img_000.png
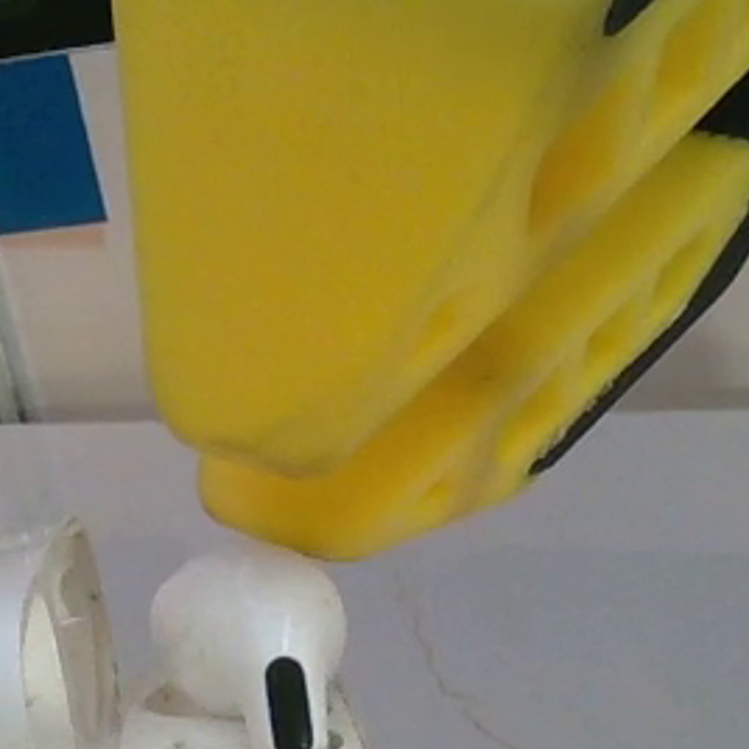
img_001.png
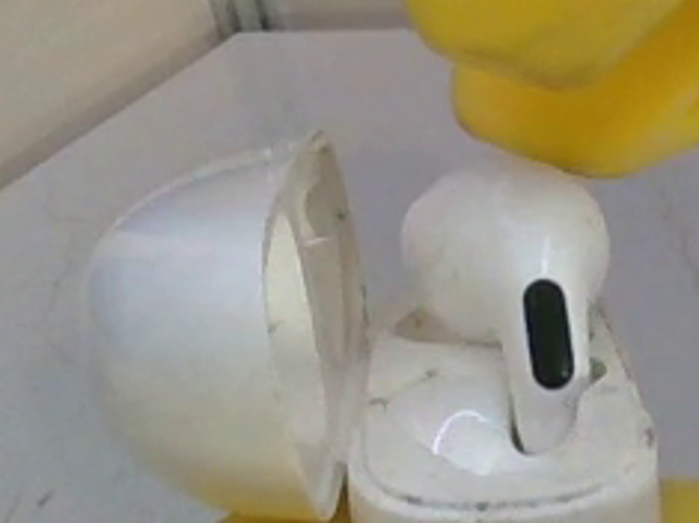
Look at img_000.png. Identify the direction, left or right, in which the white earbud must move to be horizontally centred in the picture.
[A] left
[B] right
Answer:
B
